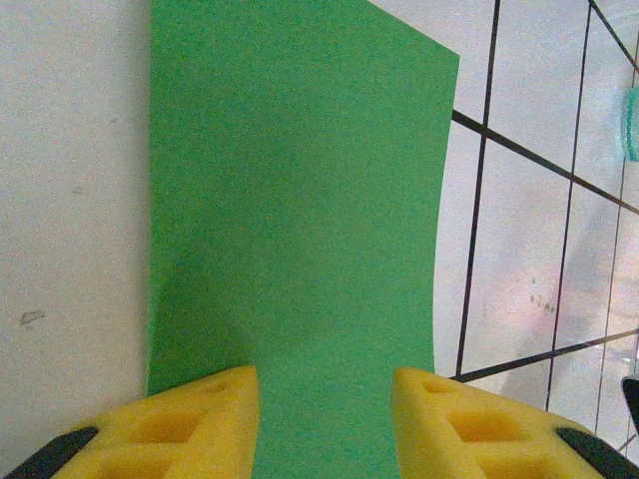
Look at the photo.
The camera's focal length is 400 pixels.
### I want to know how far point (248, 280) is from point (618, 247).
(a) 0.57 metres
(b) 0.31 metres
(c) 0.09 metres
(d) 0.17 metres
b

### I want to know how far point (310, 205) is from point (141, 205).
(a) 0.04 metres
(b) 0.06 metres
a

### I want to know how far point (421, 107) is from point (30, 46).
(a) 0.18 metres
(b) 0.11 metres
b

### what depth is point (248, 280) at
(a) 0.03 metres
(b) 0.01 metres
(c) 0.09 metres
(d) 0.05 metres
c

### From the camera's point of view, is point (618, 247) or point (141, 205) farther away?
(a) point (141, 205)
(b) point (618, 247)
b

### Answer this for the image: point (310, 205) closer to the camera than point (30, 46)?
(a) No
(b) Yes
a

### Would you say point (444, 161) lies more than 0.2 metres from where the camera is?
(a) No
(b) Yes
a

